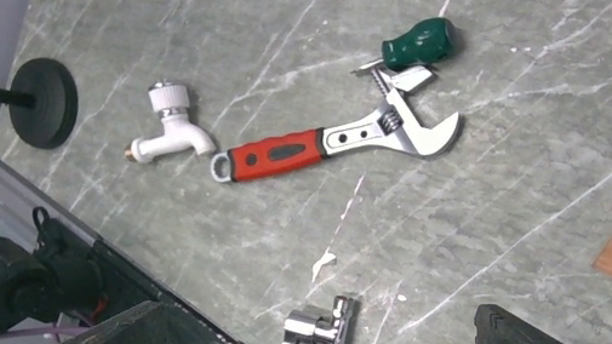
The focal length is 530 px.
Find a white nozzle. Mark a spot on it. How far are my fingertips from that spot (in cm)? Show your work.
Where the fingertips would meet: at (317, 310), depth ≈ 14.9 cm
White nozzle: at (183, 137), depth ≈ 53.7 cm
Forward = object depth - fingertip depth = 53.7 - 14.9 = 38.8 cm
Right of the fingertips ≈ -15.2 cm
Down from the fingertips ≈ -12.8 cm
Distance = √(forward² + right² + down²) = √(38.8² + (-15.2)² + (-12.8)²) = 43.6 cm
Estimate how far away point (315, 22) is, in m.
0.491
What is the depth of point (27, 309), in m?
0.522
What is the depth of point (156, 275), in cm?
59.5
